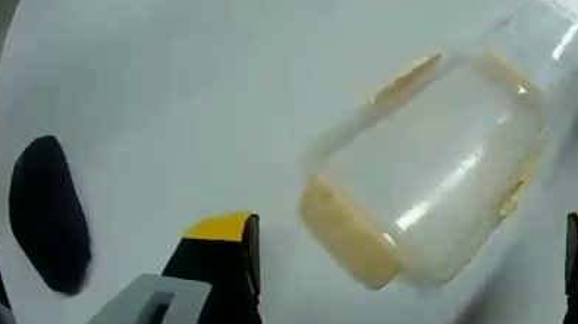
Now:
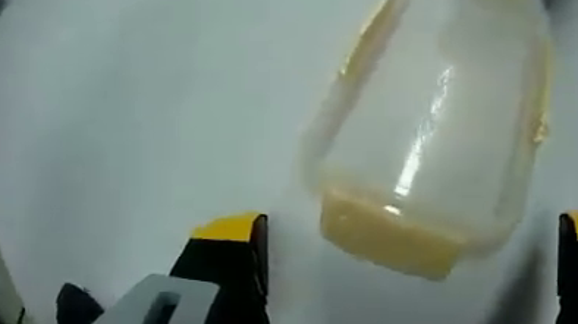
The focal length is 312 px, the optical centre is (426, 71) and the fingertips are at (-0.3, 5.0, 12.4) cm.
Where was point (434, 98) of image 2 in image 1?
[434, 156]
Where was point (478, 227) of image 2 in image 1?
[426, 262]
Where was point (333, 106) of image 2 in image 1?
[352, 125]
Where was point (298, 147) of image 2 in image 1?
[306, 148]
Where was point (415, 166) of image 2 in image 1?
[396, 196]
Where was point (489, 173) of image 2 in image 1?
[453, 225]
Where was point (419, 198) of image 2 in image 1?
[388, 219]
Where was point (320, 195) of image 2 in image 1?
[308, 180]
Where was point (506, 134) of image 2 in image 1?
[480, 201]
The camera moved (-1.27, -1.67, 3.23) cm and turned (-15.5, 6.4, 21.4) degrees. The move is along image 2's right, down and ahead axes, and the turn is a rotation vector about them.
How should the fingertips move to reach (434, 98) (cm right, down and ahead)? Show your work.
Same point in image 1: (434, 156)
Lens distortion: small
Without the rotation = (434, 156) rotated by (15.5, -6.4, -21.4) degrees = (414, 69)
Shift in y = 69 - 98 = -29 px
Pixels from centre = 69 - 71 = -2 px
Depth = (focal length · move down - pixels from centre · move ahead) / shift = (312 · (-1.67) - (-2) · 3.23) / (-29) = (-521.04 - (-6.46)) / (-29) = -514.58 / (-29) = 17.7 cm
Right of the camera = (x - centre x) · depth / focal length = (434 - 426) · 17.7 / 312 = 0.5 cm
Down from the camera = (y - centre y) · depth / focal length = (98 - 71) · 17.7 / 312 = 1.5 cm
From the fingertips = (right, down, depth) - fingertips = (0.5, 1.5, 17.7) - (-0.3, 5.0, 12.4) = (0.8, -3.5, 5.3) cm
Between the fingers? no
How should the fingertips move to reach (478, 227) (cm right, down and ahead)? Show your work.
Same point in image 1: (426, 262)
Lens distortion: too large to triangulate
Depth by eye ≈ 13.4 cm
Right of the camera ≈ 2.5 cm
Down from the camera ≈ 7.5 cm
From the fingertips = (right, down, depth) - fingertips = (2.5, 7.5, 13.4) - (-0.3, 5.0, 12.4) = (2.8, 2.5, 1.0) cm
Between the fingers? no
